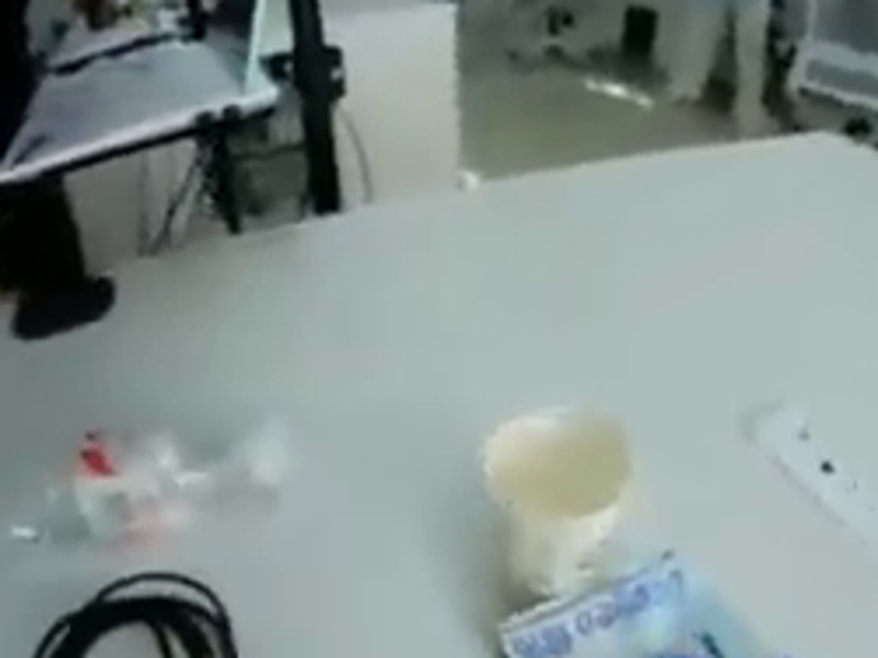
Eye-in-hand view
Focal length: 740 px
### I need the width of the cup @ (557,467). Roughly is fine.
5 cm.

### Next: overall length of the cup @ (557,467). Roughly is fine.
9 cm.

